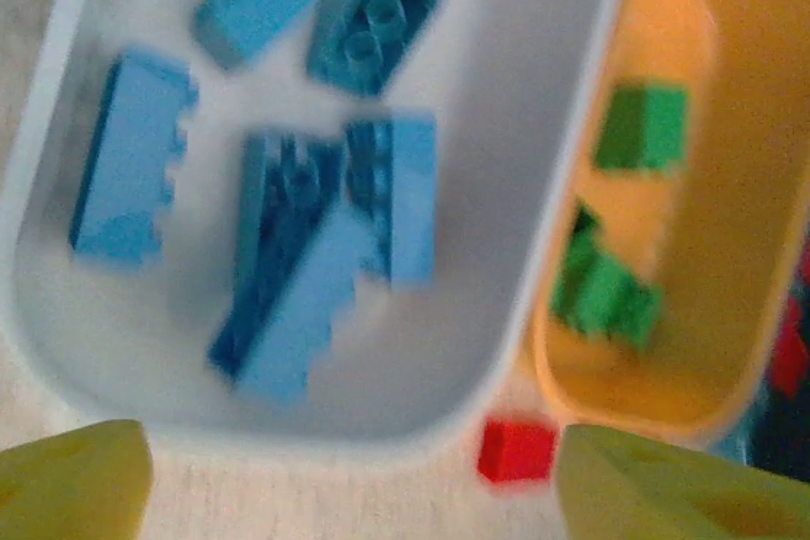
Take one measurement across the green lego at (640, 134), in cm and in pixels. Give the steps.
Physical span ≈ 3.9 cm
Endpoints: (638, 167), (644, 83)
Span in pixels = √((644 - 638)² + (167 - 83)²) = 84 px
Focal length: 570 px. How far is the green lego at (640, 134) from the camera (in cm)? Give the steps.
Depth = focal length × physical span / span in pixels = 570 × 3.9 / 84 = 26.5 cm
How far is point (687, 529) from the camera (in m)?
0.060
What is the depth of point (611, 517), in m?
0.075
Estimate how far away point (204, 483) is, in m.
0.224
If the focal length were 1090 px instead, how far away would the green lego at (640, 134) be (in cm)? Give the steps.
Depth = focal length × physical span / span in pixels = 1090 × 3.9 / 84 = 50.6 cm
